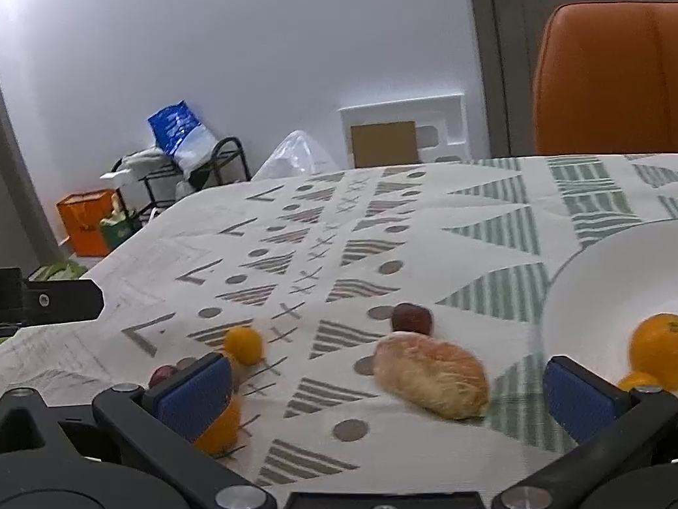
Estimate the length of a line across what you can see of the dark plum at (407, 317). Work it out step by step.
Physical size ≈ 2.5 cm
Opposite edges: (391, 315), (433, 321)
Size in the image = √((433 − 391)² + (321 − 315)²) = 42 px
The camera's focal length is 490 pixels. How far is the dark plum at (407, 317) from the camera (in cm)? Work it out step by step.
Depth = focal length × physical size / size in the image = 490 × 2.5 / 42 = 29.2 cm
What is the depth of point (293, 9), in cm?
165.0
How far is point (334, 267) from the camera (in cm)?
36.6
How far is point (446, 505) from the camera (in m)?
0.056
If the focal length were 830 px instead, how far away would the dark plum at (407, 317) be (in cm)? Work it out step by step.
Depth = focal length × physical size / size in the image = 830 × 2.5 / 42 = 49.4 cm
